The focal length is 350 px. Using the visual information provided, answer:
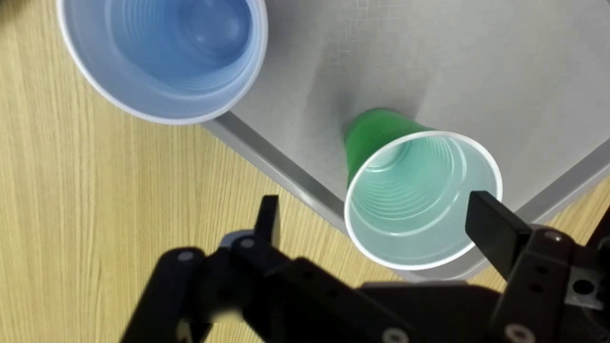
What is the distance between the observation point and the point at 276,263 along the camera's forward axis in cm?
10.2

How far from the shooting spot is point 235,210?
34.0cm

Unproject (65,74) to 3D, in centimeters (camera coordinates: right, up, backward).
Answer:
(-19.2, 7.8, -28.3)

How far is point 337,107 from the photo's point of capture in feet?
0.985

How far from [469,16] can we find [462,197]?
147 millimetres

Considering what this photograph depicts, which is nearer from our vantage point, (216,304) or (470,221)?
(216,304)

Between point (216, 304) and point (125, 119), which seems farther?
point (125, 119)

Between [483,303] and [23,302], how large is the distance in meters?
0.460

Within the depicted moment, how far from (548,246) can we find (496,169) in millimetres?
90

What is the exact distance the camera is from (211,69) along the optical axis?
0.851 ft

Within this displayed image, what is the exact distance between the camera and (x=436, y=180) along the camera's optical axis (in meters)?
0.259

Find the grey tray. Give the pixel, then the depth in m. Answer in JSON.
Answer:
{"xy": [453, 61], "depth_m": 0.288}

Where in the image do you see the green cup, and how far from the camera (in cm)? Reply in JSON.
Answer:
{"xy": [415, 191], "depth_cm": 27.4}

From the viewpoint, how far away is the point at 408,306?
9.0cm

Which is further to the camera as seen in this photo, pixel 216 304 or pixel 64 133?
pixel 64 133

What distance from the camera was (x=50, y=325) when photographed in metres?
0.390

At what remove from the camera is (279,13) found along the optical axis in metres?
0.268

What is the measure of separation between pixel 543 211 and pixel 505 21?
0.599ft

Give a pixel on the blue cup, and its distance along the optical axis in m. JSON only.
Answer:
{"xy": [164, 57], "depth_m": 0.238}

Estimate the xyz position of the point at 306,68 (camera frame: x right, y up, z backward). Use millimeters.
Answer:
(1, 84, -286)
